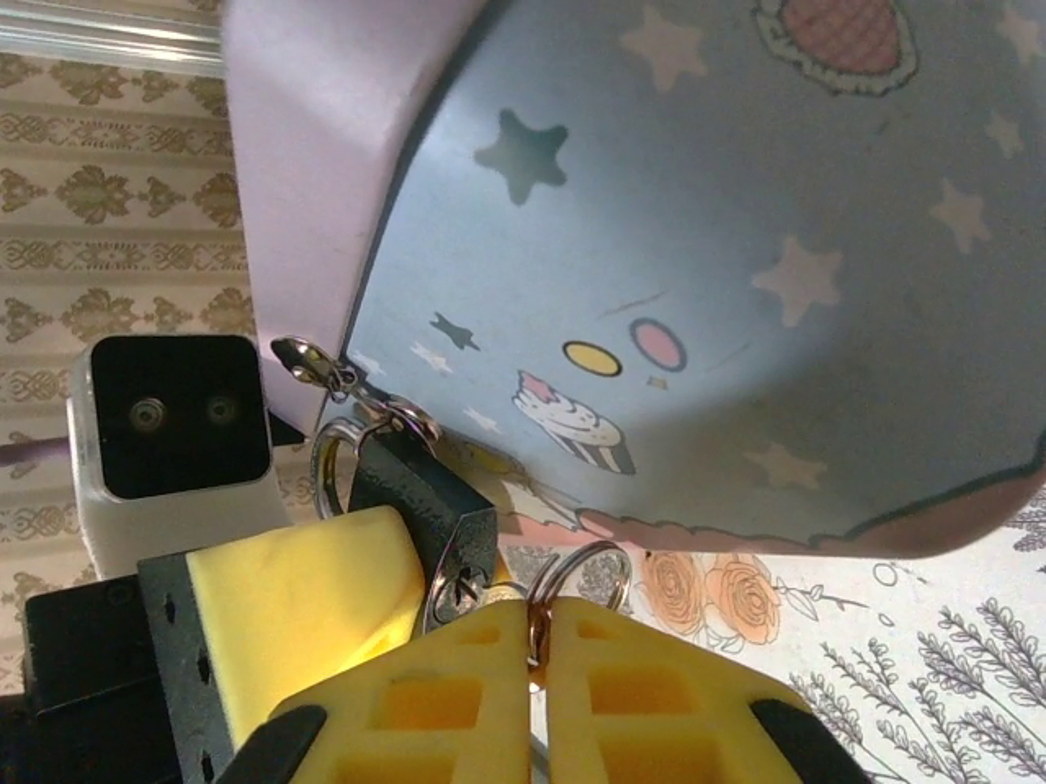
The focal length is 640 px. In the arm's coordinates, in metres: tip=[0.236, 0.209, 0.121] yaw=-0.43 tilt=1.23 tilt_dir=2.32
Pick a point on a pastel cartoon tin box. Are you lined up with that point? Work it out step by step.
Pastel cartoon tin box: pixel (698, 257)
Where the gripper would land, going straight down: (1009, 541)
Error right in the picture ~ 0.044 m, ignoring height (the point only appears left of the landing spot because of the viewpoint)
Error up in the picture ~ 0.049 m
Picture right, in the arm's axes = (cos(yaw), sin(yaw)) = (cos(-0.43), sin(-0.43)) = (0.909, -0.417)
Picture up, in the arm's axes = (-sin(yaw), cos(yaw)) = (0.417, 0.909)
Move = error right * picture right + error up * picture up = 0.044 * (0.909, -0.417) + 0.049 * (0.417, 0.909) = (0.060, 0.026) m
Goal = tip + move = (0.236, 0.209) + (0.060, 0.026) = (0.296, 0.235) m
Length of the move = sqrt(0.060**2 + 0.026**2) = 0.065 m
Lined up (within 0.02 m)? 0.065 >= 0.02, so no
